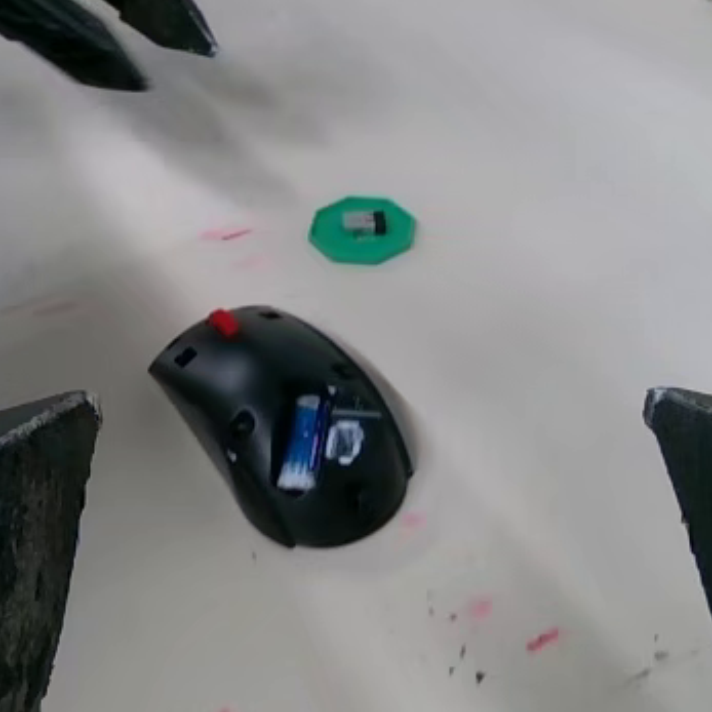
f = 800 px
gripper opening for the small green octagonal disc at <333, 236> (cm): 4.6
the small green octagonal disc at <333, 236> camera distance (cm): 36.0
